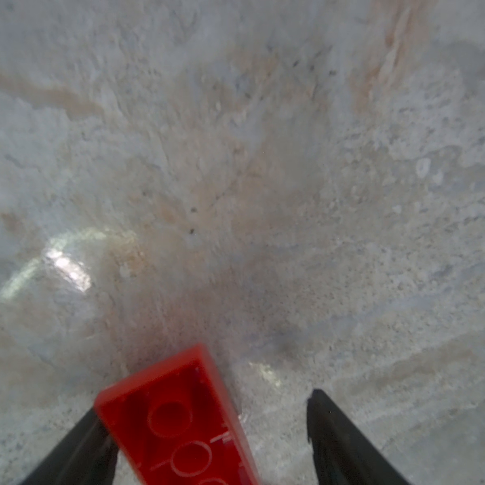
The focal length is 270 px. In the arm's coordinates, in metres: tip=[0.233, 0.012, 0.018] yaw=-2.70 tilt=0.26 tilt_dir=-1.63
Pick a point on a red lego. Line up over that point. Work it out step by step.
Red lego: pixel (168, 415)
Spot straight below the gripper: (212, 406)
Error right in the image ~ -0.014 m
Error up in the image ~ 0.008 m, after correcting for the viewing angle (in raw pixels, the point is below the landing spot)
Image right, in the arm's axes = (cos(yaw), sin(yaw)) = (cos(-2.70), sin(-2.70)) = (-0.904, -0.427)
Image up, in the arm's axes = (-sin(yaw), cos(yaw)) = (0.427, -0.904)
Move = error right * image right + error up * image up = -0.014 * (-0.904, -0.427) + 0.008 * (0.427, -0.904) = (0.016, -0.001) m
Goal = tip + move = (0.233, 0.012) + (0.016, -0.001) = (0.249, 0.011) m
Distance to move = sqrt(0.016**2 + (-0.001)**2) = 0.016 m
Lined up to begin with (within 0.02 m)? 0.016 < 0.02, so yes
